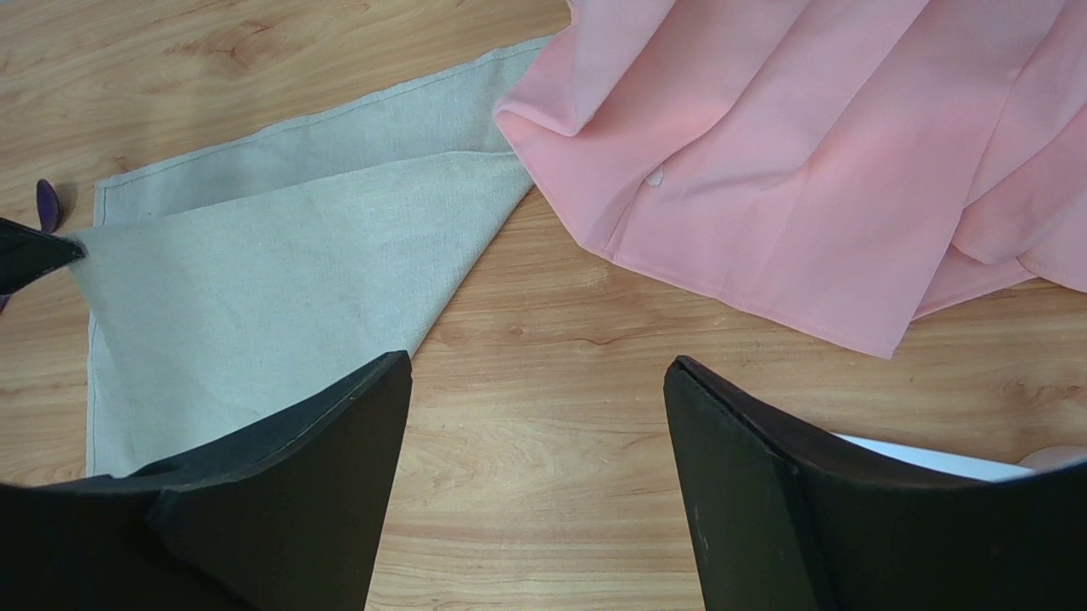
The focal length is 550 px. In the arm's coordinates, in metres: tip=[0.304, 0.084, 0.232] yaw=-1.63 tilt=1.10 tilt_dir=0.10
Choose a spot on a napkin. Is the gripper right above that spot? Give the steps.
Napkin: at (281, 267)
Going straight down, the gripper lands at: (639, 391)
Error right in the image ≈ -0.289 m
Error up in the image ≈ 0.106 m
Image right, in the arm's axes = (cos(yaw), sin(yaw)) = (cos(-1.63), sin(-1.63)) = (-0.059, -0.998)
Image up, in the arm's axes = (-sin(yaw), cos(yaw)) = (0.998, -0.059)
Move = error right × image right + error up × image up = -0.289 × (-0.059, -0.998) + 0.106 × (0.998, -0.059) = (0.123, 0.282) m
Goal = tip + move = (0.304, 0.084) + (0.123, 0.282) = (0.427, 0.366) m
Distance to move = √(0.123² + 0.282²) = 0.308 m
Lined up (within 0.02 m)? 0.308 ≥ 0.02, so no
